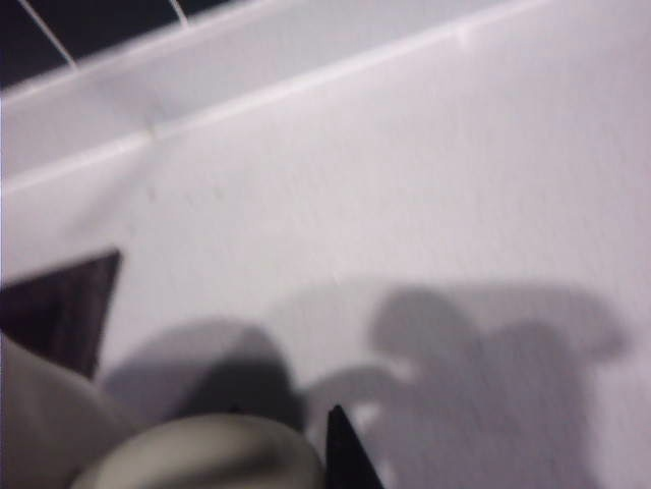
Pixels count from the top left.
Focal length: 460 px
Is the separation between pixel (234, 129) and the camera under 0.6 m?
Yep.
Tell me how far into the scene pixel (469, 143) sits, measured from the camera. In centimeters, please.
22.1 cm.
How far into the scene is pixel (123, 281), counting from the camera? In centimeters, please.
23.4 cm.
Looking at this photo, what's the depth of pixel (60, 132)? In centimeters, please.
31.1 cm.
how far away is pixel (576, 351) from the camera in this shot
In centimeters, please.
14.6 cm.
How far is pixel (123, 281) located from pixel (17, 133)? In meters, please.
0.157 m.
